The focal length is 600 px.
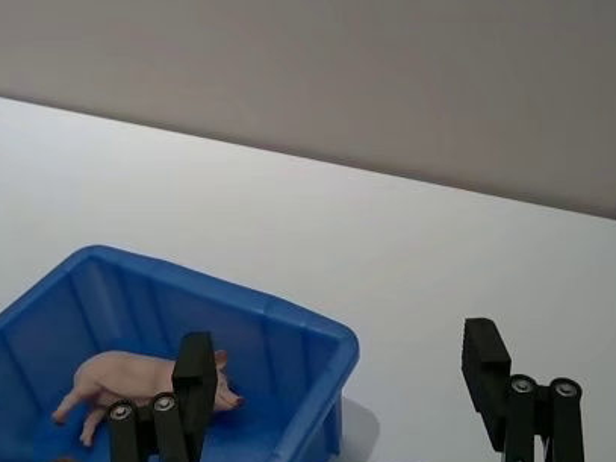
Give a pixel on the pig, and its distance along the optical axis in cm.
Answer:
[135,377], 33.2 cm

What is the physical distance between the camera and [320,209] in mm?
483

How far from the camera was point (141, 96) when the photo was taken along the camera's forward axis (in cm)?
59.8

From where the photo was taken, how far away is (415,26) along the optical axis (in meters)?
0.436

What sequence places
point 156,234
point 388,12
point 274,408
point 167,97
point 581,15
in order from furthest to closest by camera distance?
point 167,97, point 156,234, point 388,12, point 581,15, point 274,408

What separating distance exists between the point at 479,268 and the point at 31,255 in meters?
0.340

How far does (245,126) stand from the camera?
0.565 m

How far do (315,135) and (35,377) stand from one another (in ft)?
1.002

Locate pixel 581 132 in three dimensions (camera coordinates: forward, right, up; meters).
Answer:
(0.429, 0.202, 0.072)

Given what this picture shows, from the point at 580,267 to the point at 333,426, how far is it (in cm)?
21.9

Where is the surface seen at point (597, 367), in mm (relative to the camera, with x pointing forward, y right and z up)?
(350, 170, -80)

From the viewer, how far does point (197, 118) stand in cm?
58.5

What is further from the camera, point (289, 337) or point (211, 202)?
point (211, 202)

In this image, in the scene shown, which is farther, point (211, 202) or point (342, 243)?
point (211, 202)

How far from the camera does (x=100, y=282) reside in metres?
0.353

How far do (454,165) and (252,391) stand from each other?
259mm

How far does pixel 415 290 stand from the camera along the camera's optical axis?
409 millimetres

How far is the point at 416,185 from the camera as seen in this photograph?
1.622ft

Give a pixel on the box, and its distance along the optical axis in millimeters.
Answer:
[295, 337], 300 millimeters
